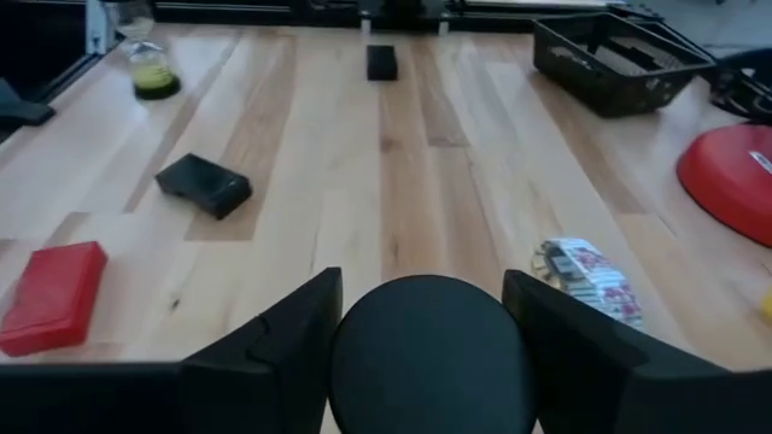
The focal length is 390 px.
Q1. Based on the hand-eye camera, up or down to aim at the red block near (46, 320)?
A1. down

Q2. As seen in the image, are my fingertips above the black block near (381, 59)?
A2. no

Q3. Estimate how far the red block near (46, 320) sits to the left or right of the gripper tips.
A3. 18.6 cm to the left

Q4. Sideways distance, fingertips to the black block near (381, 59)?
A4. 1.9 cm to the left

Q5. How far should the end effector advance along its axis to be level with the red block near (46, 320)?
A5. roughly 7.3 cm

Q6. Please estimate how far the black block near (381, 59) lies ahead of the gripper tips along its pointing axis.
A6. roughly 38.8 cm

